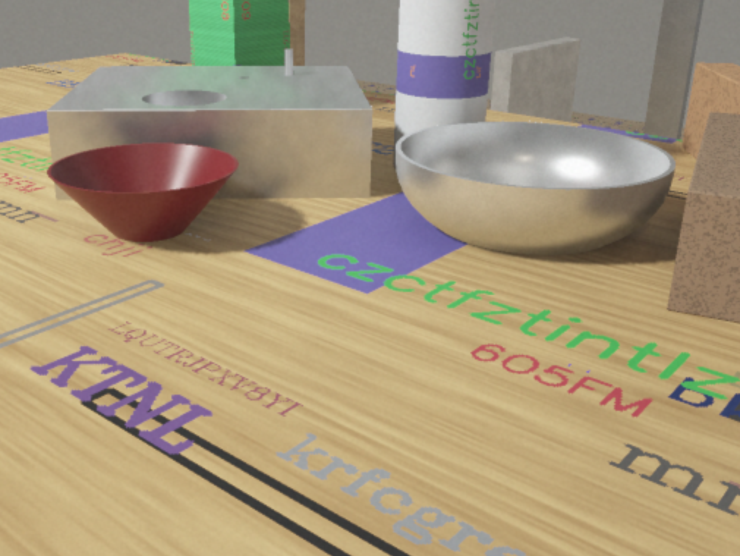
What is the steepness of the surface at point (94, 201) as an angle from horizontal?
approximately 50 deg
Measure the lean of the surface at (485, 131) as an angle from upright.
approximately 4 deg
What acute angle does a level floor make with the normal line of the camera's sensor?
approximately 23 deg
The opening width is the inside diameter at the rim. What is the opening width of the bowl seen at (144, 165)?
approximately 8.7 centimetres
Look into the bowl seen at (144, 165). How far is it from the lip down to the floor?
approximately 2.8 centimetres
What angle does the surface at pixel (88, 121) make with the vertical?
approximately 0 deg
